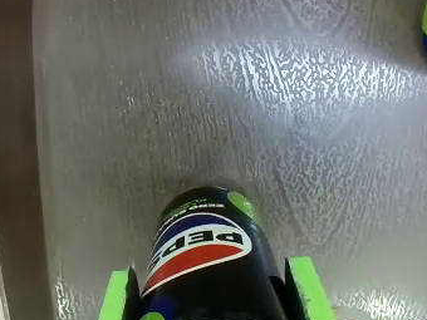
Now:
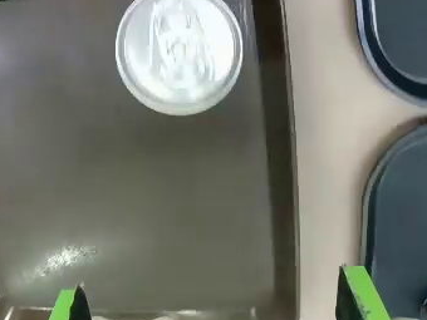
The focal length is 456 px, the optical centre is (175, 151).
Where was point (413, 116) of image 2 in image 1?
out of view
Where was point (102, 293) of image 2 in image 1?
out of view
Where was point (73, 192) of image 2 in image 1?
hidden
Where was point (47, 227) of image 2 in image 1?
hidden
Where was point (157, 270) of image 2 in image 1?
out of view
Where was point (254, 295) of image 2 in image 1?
out of view
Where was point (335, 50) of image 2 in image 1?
out of view
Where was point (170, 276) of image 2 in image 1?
out of view
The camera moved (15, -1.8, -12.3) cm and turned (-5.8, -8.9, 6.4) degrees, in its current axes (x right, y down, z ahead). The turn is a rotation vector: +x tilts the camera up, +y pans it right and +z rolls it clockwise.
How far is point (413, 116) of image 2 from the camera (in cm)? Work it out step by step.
Same point in image 1: out of view, so can't triangulate
Estimated depth ≈ 29.0 cm
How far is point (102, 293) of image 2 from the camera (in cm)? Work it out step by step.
Same point in image 1: out of view, so can't triangulate
Estimated depth ≈ 37.6 cm
